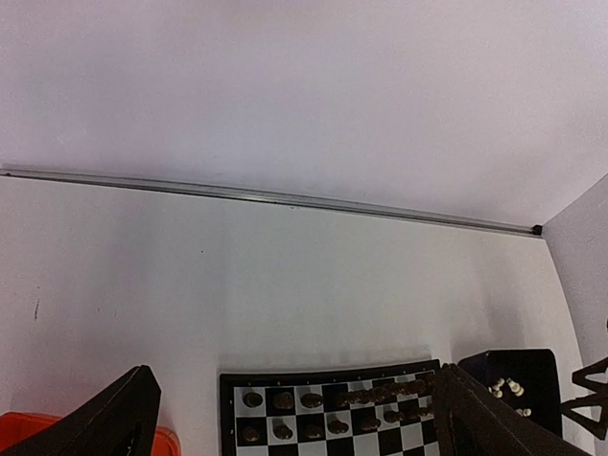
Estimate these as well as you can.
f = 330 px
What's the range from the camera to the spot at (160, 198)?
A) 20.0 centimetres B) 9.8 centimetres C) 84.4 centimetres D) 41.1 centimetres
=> D) 41.1 centimetres
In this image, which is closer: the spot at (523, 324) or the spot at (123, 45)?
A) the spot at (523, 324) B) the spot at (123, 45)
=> B) the spot at (123, 45)
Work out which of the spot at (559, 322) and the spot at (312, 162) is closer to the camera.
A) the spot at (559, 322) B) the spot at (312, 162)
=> B) the spot at (312, 162)
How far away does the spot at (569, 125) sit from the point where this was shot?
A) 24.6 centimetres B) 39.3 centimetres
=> B) 39.3 centimetres
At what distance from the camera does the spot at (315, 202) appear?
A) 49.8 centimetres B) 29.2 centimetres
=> A) 49.8 centimetres
